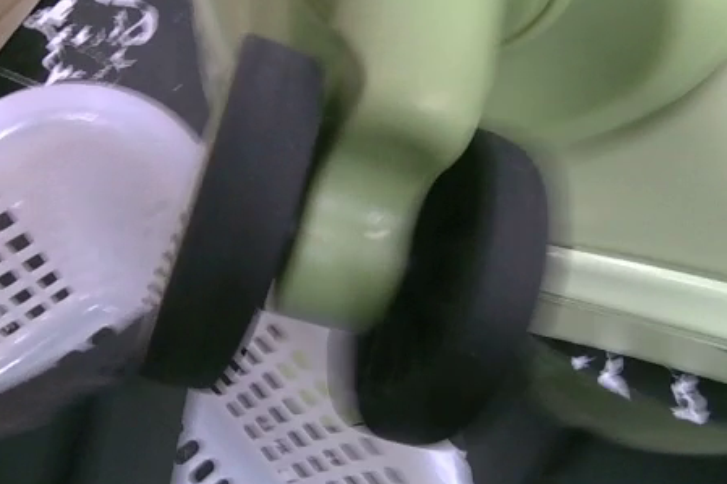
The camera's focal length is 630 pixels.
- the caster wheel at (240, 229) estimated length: 48 mm
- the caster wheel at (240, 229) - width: 12 mm
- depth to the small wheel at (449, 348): 87 mm
